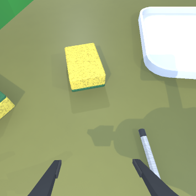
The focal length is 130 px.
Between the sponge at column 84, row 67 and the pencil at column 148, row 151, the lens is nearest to the pencil.
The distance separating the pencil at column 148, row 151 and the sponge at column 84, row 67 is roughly 170 mm.
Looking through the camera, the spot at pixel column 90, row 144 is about 200 mm away.
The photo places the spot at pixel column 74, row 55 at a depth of 267 mm.
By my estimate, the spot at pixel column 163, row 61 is 304 mm from the camera.
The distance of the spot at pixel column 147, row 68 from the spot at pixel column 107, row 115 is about 144 mm.
